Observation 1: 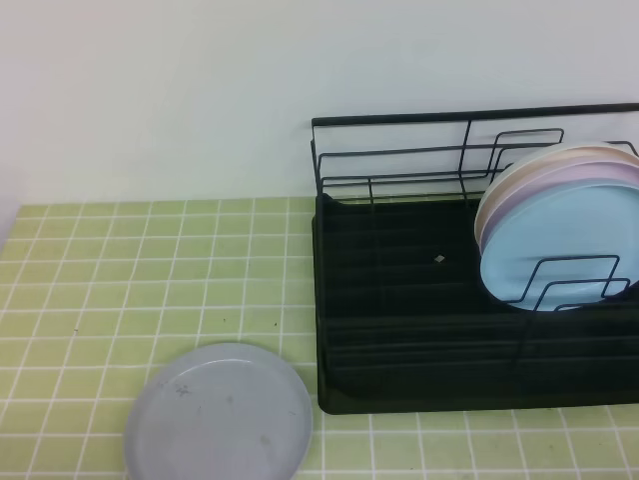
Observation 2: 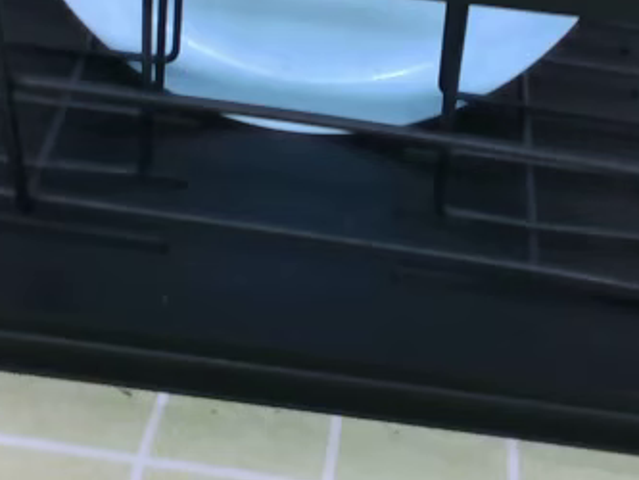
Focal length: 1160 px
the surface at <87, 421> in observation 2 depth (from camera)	305mm
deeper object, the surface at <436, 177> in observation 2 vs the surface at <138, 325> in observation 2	the surface at <436, 177> in observation 2
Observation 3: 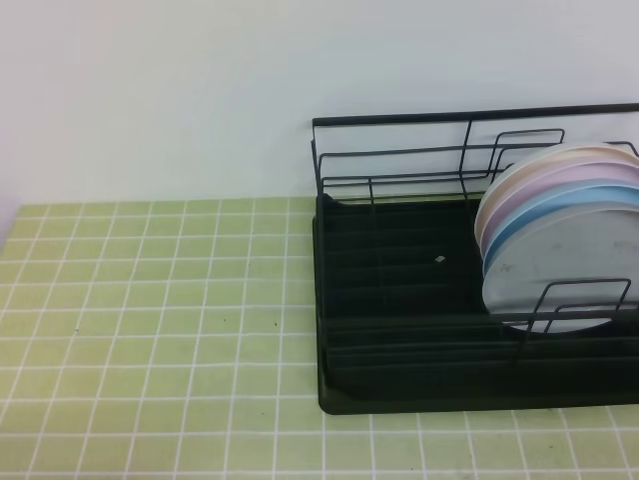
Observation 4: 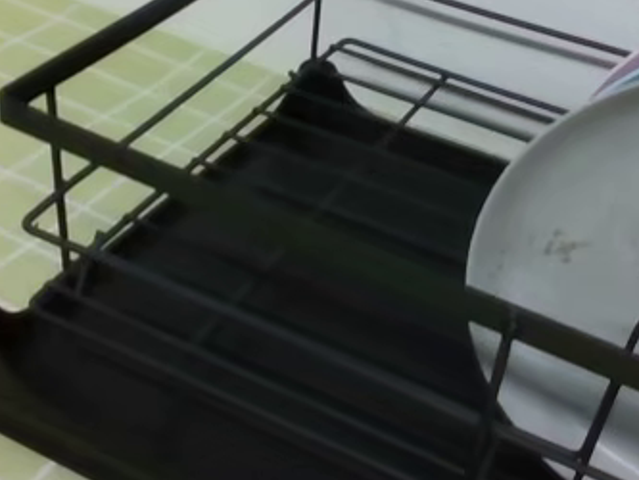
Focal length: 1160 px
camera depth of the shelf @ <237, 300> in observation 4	505mm
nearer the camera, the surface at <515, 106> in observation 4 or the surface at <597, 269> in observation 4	the surface at <597, 269> in observation 4
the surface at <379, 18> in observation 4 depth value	650mm
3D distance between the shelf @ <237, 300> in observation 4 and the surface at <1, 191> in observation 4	140mm
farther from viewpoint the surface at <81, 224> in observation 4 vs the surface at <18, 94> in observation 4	the surface at <81, 224> in observation 4
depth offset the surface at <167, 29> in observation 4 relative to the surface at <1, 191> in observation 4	154mm
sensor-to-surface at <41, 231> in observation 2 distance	342mm
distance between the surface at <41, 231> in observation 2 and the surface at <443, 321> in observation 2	121mm
